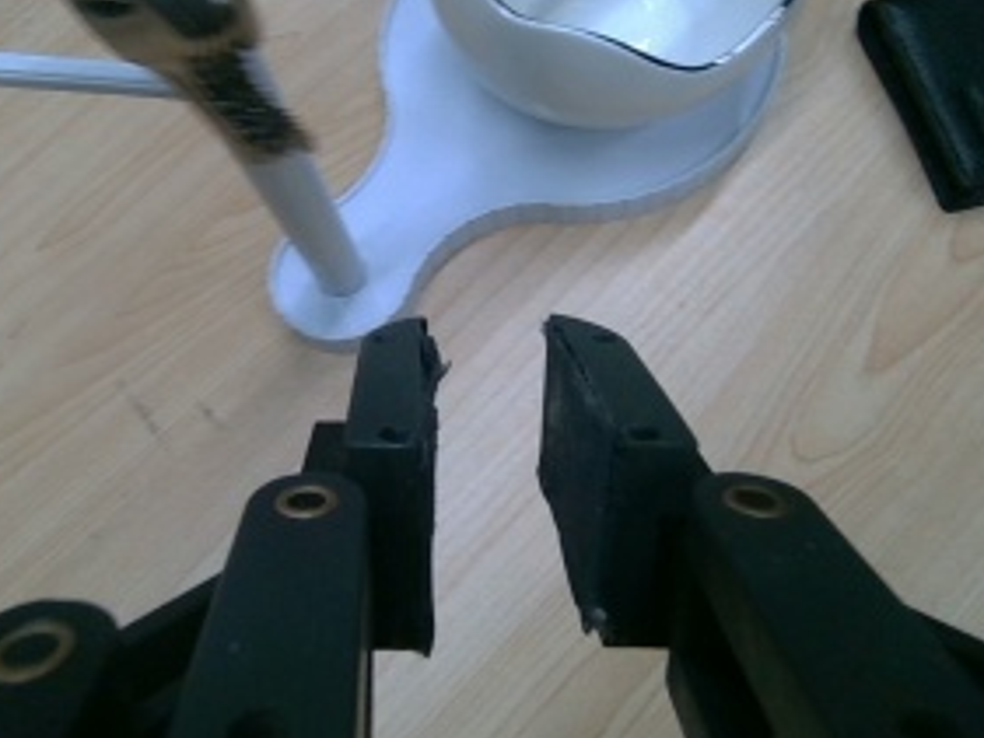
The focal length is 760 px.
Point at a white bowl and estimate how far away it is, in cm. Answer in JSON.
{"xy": [607, 15], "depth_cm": 31.6}
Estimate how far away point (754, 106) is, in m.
0.298
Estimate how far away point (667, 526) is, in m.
0.076
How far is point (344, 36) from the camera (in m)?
0.354
